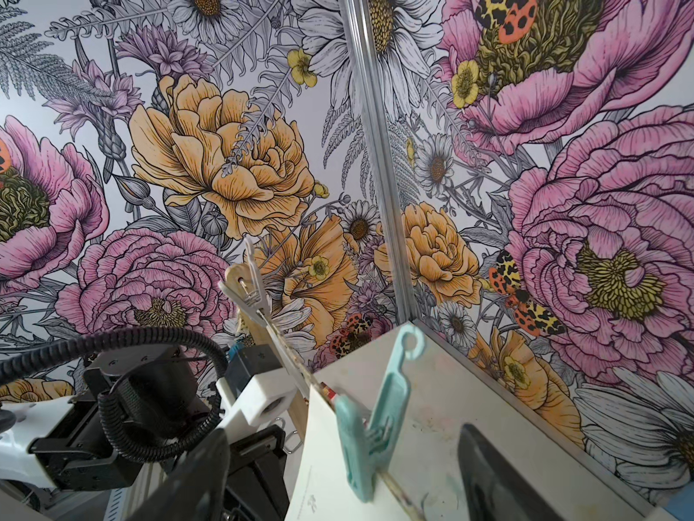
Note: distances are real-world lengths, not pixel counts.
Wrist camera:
Question: how far between point column 620, row 159 and point column 57, row 107
Reply in plain English.
Answer: Straight-line distance, point column 620, row 159 to point column 57, row 107: 31.5 inches.

Question: How far does the camera sit from point column 620, row 159? Tell me briefly.
Answer: The depth of point column 620, row 159 is 13.3 inches.

Question: Please estimate how far point column 649, row 209 lies from point column 208, row 86. Answer in a sentence.
Answer: Measured point to point, point column 649, row 209 and point column 208, row 86 are 26.7 inches apart.

Question: How far apart, point to point, are point column 512, row 490 and point column 546, row 487? Answer in a sentence.
Answer: The distance from point column 512, row 490 to point column 546, row 487 is 22.1 inches.

